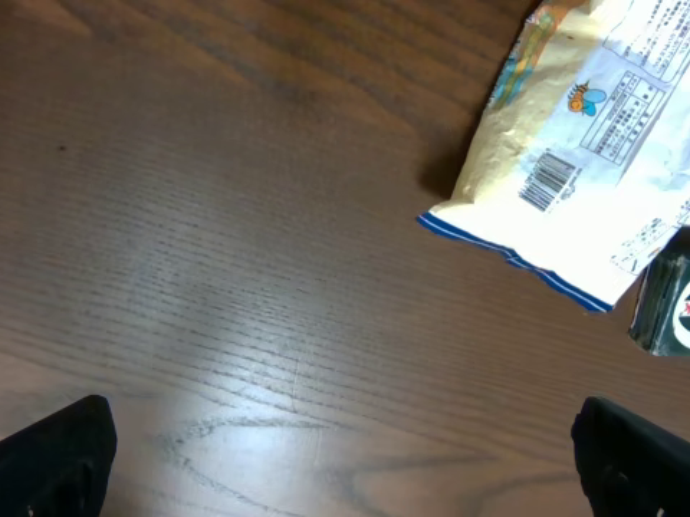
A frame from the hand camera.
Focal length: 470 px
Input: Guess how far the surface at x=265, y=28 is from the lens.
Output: I'd say 0.220 meters.
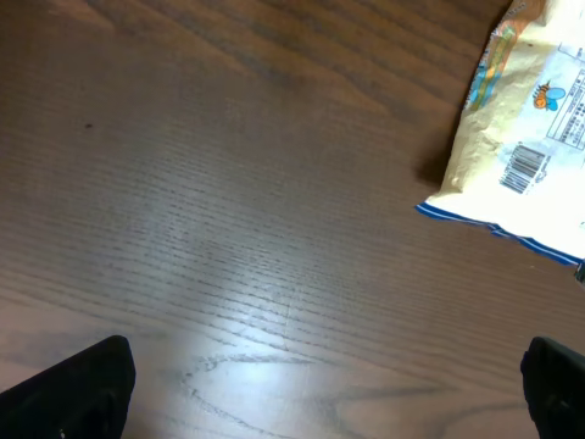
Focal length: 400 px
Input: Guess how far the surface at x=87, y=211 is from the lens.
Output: I'd say 0.254 meters.
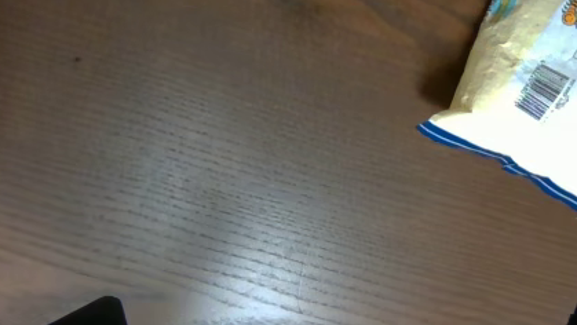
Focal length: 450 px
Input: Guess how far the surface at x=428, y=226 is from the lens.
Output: I'd say 0.267 meters.
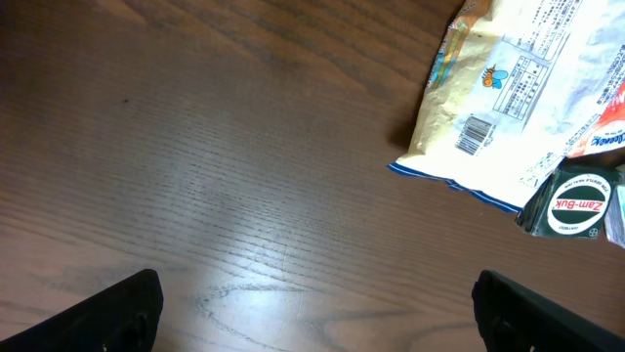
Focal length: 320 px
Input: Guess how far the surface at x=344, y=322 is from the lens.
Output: I'd say 0.307 meters.
